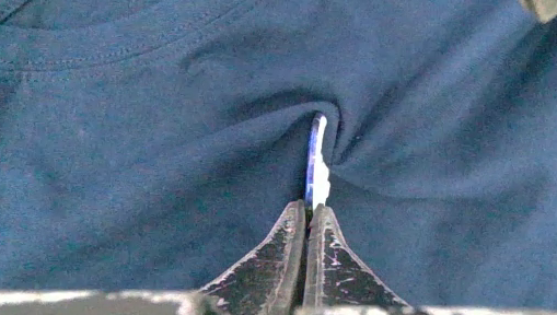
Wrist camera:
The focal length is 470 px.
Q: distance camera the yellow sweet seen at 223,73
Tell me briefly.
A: I don't see any yellow sweet in this image.
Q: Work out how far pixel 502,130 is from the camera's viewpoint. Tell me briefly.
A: Somewhere near 18.5cm.
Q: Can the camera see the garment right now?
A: Yes
